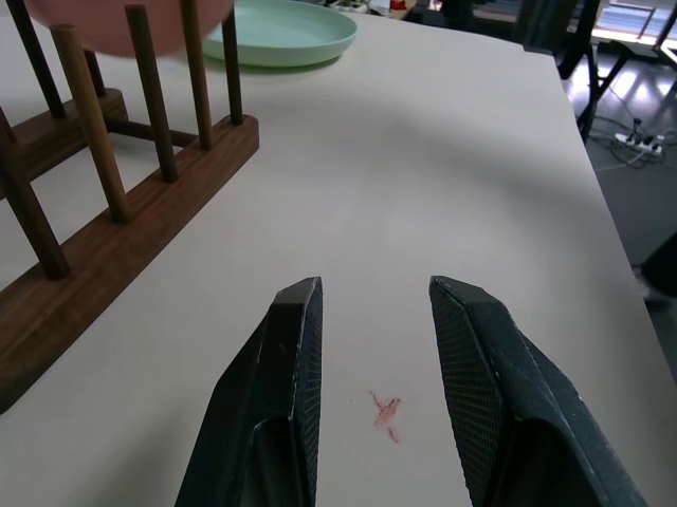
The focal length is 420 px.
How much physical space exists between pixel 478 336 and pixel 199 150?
0.21 metres

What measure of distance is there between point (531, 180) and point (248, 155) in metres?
0.20

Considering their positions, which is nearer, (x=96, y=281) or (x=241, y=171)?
(x=96, y=281)

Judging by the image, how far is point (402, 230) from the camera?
0.23 metres

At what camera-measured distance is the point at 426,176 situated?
10.96 inches

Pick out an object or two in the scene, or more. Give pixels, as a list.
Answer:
- green plate [284,32]

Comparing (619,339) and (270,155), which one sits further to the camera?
(270,155)

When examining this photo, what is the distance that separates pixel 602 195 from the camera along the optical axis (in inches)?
11.29

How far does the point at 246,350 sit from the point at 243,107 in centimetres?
30.1

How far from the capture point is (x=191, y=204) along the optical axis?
0.731 feet

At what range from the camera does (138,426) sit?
13.9 cm

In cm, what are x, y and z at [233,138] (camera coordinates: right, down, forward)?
(-6.5, -7.2, 25.6)

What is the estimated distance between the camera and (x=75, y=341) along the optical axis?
0.529 feet

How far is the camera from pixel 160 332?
0.17 meters

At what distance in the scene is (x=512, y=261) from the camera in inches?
8.77

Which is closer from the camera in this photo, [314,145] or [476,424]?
[476,424]

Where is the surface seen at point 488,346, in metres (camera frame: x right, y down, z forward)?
(0.024, 0.015, 0.067)

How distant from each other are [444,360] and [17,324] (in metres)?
0.14
